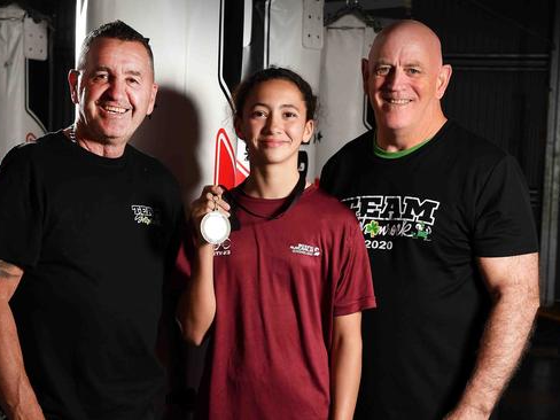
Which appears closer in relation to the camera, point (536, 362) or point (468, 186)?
point (468, 186)

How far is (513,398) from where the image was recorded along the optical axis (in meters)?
5.72

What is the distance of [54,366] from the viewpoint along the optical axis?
1.69 metres

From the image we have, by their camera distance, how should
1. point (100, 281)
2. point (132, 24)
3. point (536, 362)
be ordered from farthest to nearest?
point (536, 362) → point (132, 24) → point (100, 281)

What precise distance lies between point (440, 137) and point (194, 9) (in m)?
0.90

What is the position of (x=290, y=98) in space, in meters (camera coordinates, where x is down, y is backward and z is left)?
(-0.30, -1.85, -0.03)

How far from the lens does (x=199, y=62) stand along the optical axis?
2.29m

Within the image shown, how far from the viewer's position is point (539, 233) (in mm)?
9797

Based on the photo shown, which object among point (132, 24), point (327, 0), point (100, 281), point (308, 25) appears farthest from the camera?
point (327, 0)

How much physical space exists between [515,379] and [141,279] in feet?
17.6

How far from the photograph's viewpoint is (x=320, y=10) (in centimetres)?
405

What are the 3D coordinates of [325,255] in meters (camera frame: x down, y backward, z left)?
(0.12, -1.80, -0.12)

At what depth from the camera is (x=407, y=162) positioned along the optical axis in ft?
6.59

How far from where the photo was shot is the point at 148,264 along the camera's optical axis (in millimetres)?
1790

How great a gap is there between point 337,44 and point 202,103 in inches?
92.2

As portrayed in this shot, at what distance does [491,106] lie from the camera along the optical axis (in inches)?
400

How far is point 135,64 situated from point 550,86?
357 inches

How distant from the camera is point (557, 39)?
390 inches

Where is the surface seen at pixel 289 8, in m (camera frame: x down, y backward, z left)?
(-1.13, -3.90, -0.05)

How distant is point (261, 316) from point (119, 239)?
1.33 feet

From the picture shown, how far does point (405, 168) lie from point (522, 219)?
35 cm

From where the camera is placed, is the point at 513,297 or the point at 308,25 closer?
the point at 513,297
